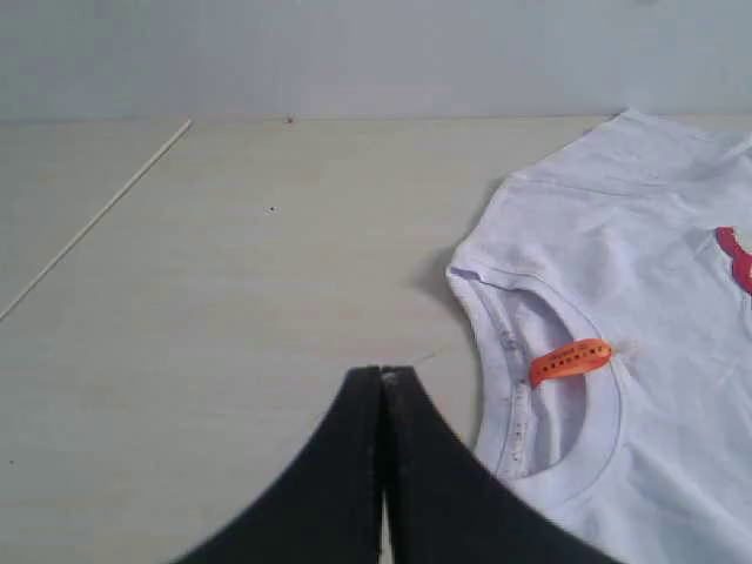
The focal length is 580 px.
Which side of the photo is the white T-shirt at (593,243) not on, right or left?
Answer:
left
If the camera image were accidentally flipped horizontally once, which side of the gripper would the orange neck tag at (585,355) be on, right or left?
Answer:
left
